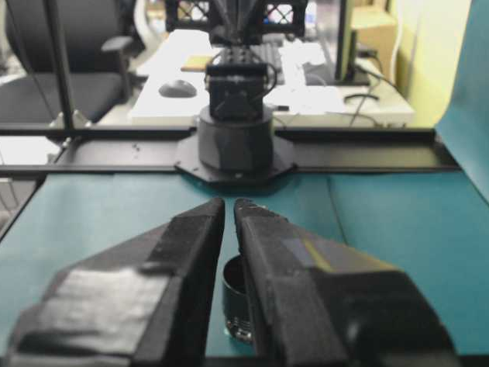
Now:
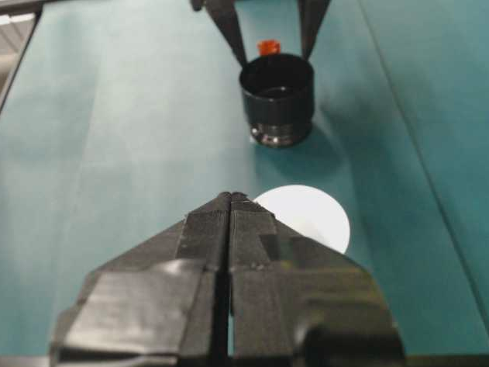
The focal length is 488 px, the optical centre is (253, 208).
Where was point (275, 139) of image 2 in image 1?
[249, 334]
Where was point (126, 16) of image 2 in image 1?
[122, 195]
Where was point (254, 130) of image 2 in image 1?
[229, 322]
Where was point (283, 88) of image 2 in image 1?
hidden
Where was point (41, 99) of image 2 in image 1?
[24, 260]
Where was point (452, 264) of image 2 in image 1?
out of view
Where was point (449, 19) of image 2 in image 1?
[415, 238]
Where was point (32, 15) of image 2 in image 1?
[33, 183]
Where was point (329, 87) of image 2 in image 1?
hidden
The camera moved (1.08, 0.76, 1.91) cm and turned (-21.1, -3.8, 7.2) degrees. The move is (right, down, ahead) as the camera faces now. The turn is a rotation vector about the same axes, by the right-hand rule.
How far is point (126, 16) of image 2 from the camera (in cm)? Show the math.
Same point in image 1: (122, 195)
Lens distortion: small
With the camera's turn undone = (122, 195) rotated by (21.1, 3.8, -7.2) degrees = (135, 23)
Parallax in x = 135 − 126 = 9 px, too small to triangulate
Depth ≈ 69.0 cm
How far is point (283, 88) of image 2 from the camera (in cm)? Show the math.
Same point in image 1: hidden, so can't triangulate
Depth ≈ 49.9 cm
